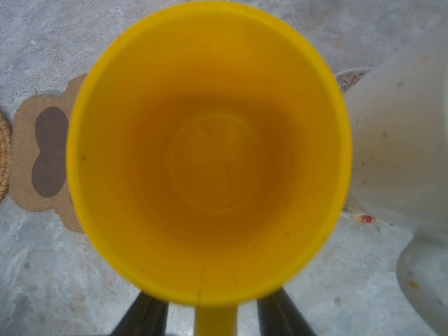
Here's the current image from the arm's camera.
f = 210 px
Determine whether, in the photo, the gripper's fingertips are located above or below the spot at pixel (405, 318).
above
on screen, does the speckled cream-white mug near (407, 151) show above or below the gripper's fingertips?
above
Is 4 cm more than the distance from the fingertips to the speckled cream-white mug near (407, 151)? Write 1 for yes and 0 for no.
0
